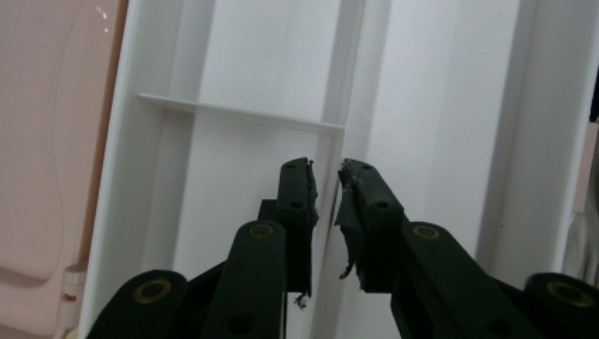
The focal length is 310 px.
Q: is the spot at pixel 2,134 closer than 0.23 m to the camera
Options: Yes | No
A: Yes
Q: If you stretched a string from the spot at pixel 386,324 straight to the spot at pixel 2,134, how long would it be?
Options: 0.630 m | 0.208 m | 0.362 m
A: 0.208 m
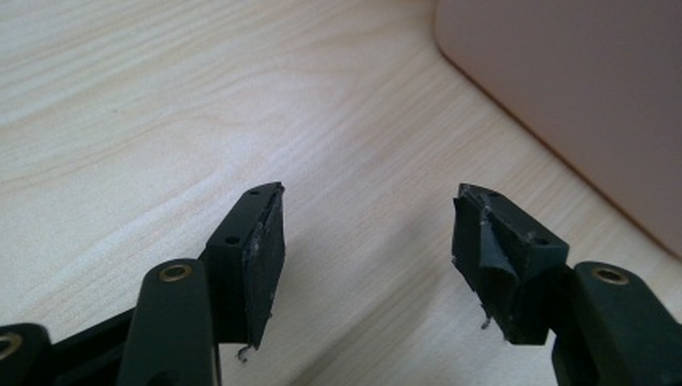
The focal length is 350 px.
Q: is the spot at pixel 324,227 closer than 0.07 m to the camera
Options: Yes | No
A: No
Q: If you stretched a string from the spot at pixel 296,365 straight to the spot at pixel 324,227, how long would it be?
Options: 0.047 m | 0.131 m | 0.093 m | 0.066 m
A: 0.047 m
